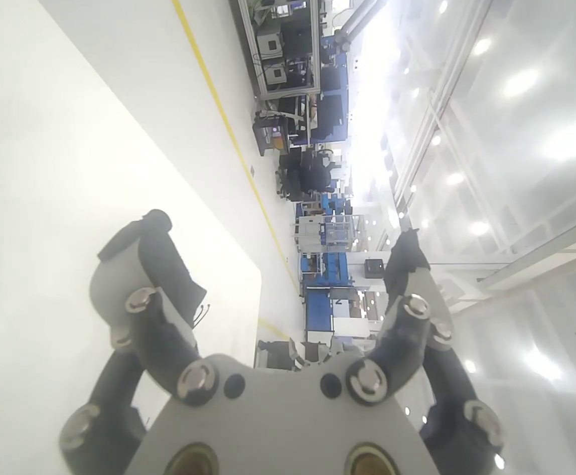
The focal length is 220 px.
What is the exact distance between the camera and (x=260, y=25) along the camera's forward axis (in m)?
2.472

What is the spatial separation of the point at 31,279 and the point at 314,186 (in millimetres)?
4585

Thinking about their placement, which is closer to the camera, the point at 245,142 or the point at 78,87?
the point at 78,87

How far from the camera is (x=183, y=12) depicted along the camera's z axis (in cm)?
154.4

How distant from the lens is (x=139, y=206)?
1.088 feet

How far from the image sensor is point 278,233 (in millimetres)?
4232

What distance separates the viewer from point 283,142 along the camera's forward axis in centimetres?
307.2

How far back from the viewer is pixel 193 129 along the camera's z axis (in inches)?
66.47

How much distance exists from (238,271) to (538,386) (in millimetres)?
4926

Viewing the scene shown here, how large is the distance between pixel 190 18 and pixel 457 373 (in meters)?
2.441

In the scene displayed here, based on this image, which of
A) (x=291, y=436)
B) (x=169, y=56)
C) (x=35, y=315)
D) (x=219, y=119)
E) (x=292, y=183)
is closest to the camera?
(x=291, y=436)

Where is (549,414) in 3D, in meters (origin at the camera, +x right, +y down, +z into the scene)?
(3.507, 2.356, 3.112)

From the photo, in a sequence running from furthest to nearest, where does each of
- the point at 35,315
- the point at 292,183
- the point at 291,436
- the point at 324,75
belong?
the point at 292,183 → the point at 324,75 → the point at 35,315 → the point at 291,436

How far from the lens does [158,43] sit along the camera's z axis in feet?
4.358

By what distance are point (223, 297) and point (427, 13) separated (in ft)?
19.147

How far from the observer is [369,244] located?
639.4cm

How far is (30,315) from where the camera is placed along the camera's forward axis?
20.9 centimetres

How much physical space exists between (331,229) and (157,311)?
6.106 metres

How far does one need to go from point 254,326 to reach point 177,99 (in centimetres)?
158.2

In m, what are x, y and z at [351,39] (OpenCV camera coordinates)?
(0.800, -2.504, 2.689)

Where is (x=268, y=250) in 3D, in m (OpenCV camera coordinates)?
(-0.322, 0.191, 3.638)

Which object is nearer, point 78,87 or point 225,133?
point 78,87
